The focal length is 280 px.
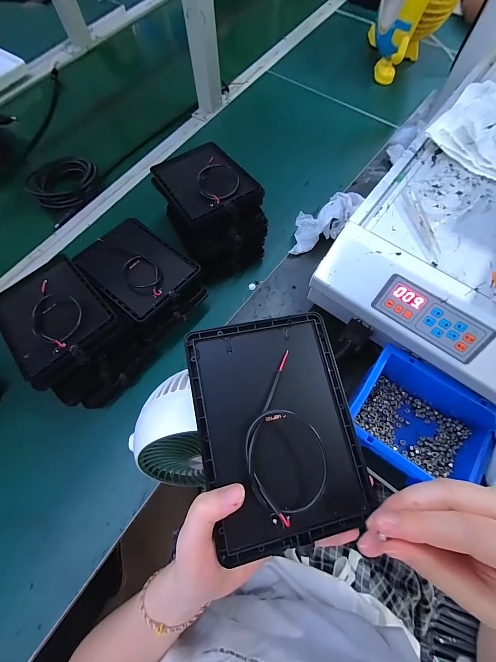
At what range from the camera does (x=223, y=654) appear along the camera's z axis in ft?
0.727

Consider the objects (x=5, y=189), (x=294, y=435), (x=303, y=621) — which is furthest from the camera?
(x=5, y=189)

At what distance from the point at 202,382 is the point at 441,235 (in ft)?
1.003

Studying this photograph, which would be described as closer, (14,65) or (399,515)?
(399,515)

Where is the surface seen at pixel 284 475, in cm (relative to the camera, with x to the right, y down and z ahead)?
(2.7, 10.6, 20.0)

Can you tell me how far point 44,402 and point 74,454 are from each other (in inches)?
3.59

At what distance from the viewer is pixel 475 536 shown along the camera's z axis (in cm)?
13.4

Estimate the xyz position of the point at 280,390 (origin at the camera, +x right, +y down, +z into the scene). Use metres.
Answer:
(0.026, 0.047, 0.218)

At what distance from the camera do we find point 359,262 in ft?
1.029

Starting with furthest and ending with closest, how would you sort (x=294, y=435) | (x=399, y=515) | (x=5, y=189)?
(x=5, y=189), (x=294, y=435), (x=399, y=515)

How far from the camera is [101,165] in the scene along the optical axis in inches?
34.45

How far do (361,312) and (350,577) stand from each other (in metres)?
0.375

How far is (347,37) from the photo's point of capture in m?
0.807

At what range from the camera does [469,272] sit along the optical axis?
293mm

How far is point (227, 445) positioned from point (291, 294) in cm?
30.8

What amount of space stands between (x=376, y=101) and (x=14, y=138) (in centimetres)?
87.5

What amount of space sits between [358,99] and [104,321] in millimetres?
826

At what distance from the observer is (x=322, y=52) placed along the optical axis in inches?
30.47

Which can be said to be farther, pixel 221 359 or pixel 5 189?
pixel 5 189

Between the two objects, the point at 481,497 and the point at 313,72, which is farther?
the point at 313,72

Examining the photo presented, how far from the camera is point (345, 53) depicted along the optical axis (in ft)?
2.555

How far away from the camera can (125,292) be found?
0.403 m

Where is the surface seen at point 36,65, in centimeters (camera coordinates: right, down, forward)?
(-54.2, -68.0, 74.5)
